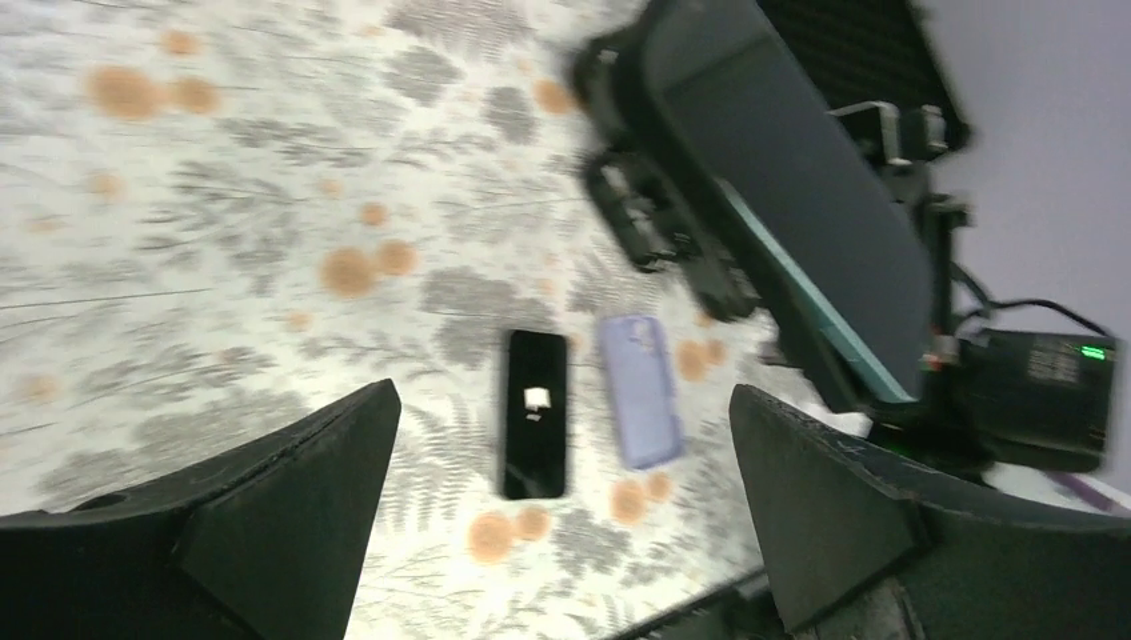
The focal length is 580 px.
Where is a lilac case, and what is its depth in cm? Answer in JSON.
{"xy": [634, 346], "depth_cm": 58.7}
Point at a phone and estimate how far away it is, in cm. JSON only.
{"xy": [535, 392], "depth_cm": 50.6}
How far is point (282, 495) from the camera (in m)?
0.091
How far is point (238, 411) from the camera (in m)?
0.382
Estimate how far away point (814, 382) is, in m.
0.194
